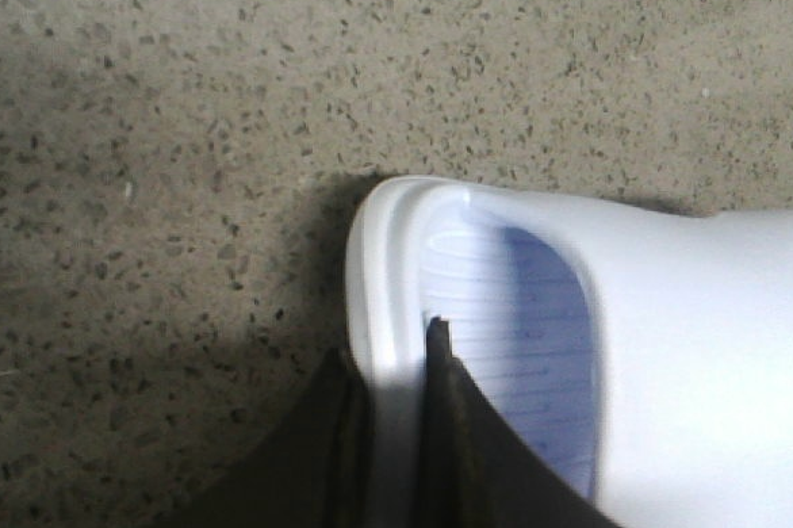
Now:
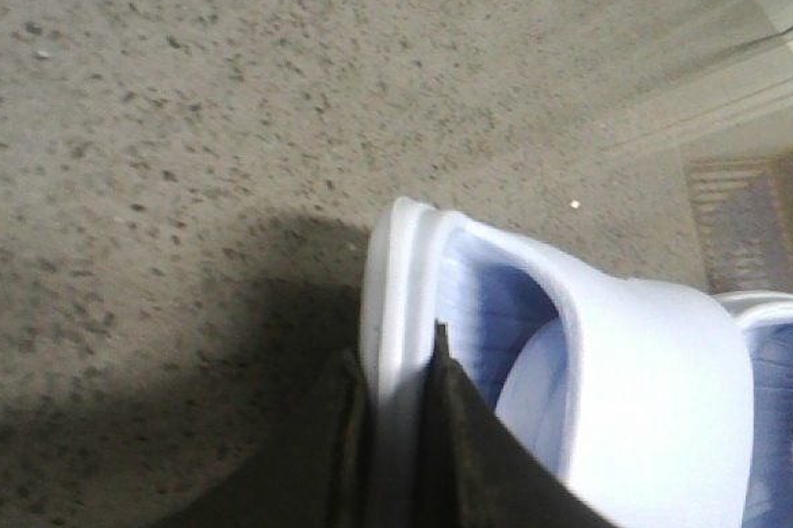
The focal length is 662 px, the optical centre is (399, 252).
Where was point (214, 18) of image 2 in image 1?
[532, 131]
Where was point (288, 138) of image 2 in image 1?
hidden
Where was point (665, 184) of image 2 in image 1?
out of view
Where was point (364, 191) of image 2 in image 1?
hidden
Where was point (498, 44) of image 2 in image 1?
[783, 28]
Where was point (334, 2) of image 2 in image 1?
[629, 57]
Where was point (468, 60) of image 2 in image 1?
[754, 64]
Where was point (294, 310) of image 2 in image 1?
hidden
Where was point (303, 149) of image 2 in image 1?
hidden
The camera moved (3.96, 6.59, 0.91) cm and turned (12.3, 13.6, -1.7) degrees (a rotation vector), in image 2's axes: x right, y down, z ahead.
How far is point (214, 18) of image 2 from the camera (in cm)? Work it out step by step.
Match in image 1: (532, 131)
Lens distortion: small
With the camera's turn undone = (532, 131) rotated by (-12.3, -13.6, 1.7) degrees = (373, 278)
Disparity in y = 278 - 18 = 260 px
Pixels from centre = 278 - 252 = 26 px
Depth = (focal length * move down - pixels from centre * move ahead) / disparity = (662 * 6.59 - 26 * 0.91) / 260 = (4362.58 - 23.66) / 260 = 4338.92 / 260 = 16.7 cm
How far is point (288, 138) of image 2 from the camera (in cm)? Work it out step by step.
Match in image 1: hidden, so can't triangulate
Estimated depth ~ 17.7 cm
